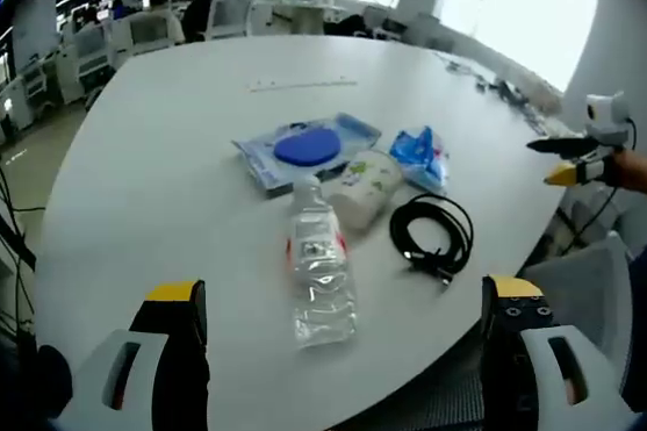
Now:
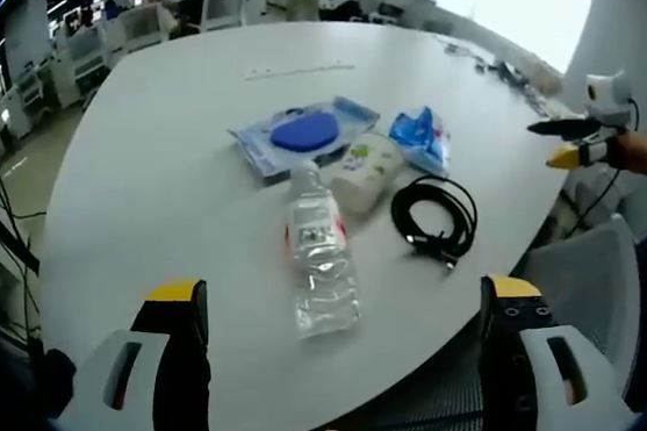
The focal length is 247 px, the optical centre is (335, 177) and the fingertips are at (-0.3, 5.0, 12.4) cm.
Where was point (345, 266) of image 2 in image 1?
[344, 279]
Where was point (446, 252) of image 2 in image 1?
[442, 269]
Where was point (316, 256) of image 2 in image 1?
[317, 269]
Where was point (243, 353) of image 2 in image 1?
[242, 358]
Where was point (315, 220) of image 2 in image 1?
[316, 234]
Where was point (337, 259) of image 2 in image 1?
[337, 272]
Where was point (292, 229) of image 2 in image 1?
[293, 242]
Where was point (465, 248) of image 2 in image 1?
[460, 265]
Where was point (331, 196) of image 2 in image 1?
[332, 212]
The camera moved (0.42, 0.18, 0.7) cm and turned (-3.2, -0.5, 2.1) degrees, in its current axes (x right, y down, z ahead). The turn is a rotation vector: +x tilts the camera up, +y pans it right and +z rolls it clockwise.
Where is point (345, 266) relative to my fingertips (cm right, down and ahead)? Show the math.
In image 1: (344, 279)
Lens distortion: small
Without the rotation = (344, 279) rotated by (3.2, 0.5, -2.1) degrees = (349, 263)
Disparity in x = 349 − 345 = 4 px, too small to triangulate
Estimated depth ≈ 18.5 cm
Right of the camera ≈ 0.8 cm
Down from the camera ≈ 7.0 cm
Offset = (right, down, depth) − fingertips = (0.8, 7.0, 18.5) − (-0.3, 5.0, 12.4) = (1.1, 2.0, 6.1) cm
Between the fingers? no
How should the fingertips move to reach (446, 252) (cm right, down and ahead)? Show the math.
In image 1: (442, 269)
Lens distortion: too large to triangulate
Estimated depth ≈ 24.4 cm
Right of the camera ≈ 12.2 cm
Down from the camera ≈ 8.3 cm
Offset = (right, down, depth) − fingertips = (12.2, 8.3, 24.4) − (-0.3, 5.0, 12.4) = (12.5, 3.3, 12.0) cm
Between the fingers? no
